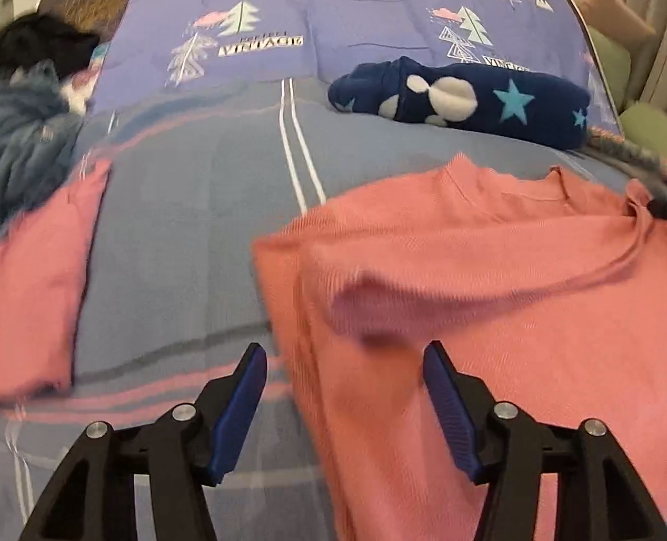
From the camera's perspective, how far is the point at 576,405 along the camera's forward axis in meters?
0.109

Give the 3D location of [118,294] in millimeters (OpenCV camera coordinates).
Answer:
(-161, 18, 203)

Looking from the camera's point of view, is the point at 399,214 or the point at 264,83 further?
the point at 264,83

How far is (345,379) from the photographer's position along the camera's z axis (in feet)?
0.381

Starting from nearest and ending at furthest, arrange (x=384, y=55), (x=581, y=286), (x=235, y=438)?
(x=235, y=438)
(x=581, y=286)
(x=384, y=55)

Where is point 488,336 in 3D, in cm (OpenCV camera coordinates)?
(7.0, 3.0, 13.3)

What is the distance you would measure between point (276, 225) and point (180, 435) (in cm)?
14.4

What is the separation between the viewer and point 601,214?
0.671 feet

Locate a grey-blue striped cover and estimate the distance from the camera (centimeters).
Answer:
(204,219), 21.3 centimeters

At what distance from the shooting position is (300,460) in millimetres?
112

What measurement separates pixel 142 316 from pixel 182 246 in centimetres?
5.4

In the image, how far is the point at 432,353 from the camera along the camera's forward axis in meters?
0.108

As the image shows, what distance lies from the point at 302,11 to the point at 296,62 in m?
0.231

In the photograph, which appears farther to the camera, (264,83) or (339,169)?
(264,83)

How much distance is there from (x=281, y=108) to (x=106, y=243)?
0.797 feet

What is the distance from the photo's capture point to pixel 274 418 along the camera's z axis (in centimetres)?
12.5

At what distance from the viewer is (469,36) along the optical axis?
1.962ft

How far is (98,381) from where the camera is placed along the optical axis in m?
0.171
